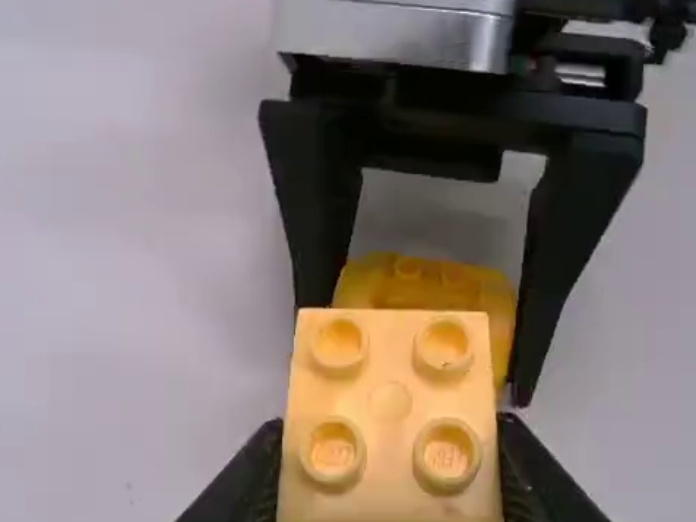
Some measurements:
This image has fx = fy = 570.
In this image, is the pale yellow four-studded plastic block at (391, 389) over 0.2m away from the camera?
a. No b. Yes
a.
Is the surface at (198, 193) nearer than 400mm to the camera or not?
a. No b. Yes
b.
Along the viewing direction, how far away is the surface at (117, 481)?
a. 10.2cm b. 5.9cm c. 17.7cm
c.
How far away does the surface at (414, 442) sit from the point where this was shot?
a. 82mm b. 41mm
a.
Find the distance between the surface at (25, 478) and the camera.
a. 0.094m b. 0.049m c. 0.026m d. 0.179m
d.
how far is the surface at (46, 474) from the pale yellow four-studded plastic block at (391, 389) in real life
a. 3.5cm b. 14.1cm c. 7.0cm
b.
